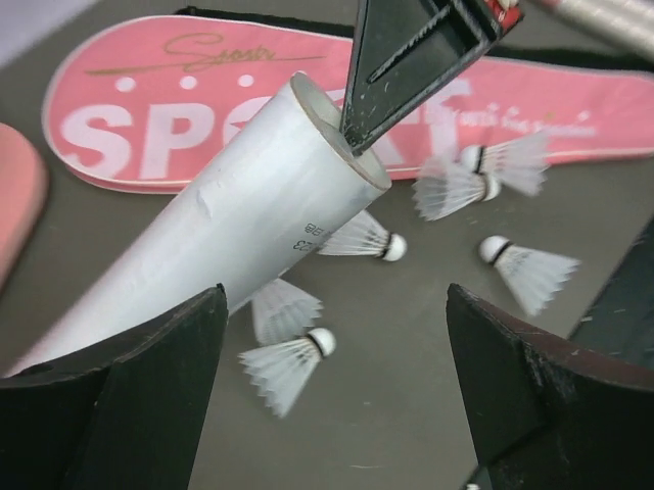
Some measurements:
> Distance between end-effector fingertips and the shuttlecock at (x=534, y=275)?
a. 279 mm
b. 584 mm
a
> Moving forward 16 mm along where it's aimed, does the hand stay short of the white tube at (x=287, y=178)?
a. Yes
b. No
a
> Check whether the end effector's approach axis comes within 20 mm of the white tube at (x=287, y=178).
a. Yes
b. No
b
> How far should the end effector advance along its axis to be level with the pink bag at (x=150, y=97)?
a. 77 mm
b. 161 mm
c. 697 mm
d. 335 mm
d
